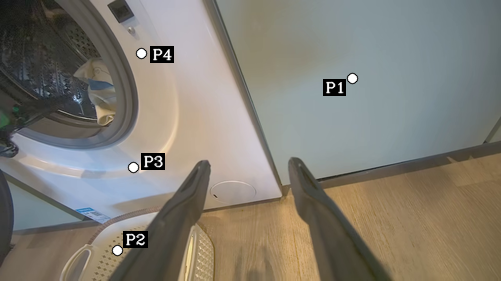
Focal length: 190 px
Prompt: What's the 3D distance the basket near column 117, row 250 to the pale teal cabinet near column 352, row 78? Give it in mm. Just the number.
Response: 623

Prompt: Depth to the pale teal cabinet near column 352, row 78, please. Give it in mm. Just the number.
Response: 254

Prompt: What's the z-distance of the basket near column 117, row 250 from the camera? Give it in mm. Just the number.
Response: 463

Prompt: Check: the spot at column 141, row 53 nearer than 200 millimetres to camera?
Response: no

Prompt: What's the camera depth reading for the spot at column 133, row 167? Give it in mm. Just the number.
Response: 404

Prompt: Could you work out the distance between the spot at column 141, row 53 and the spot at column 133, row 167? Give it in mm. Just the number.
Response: 257

